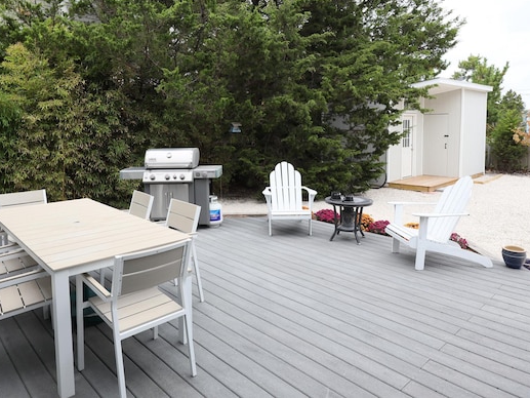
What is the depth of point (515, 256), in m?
3.414
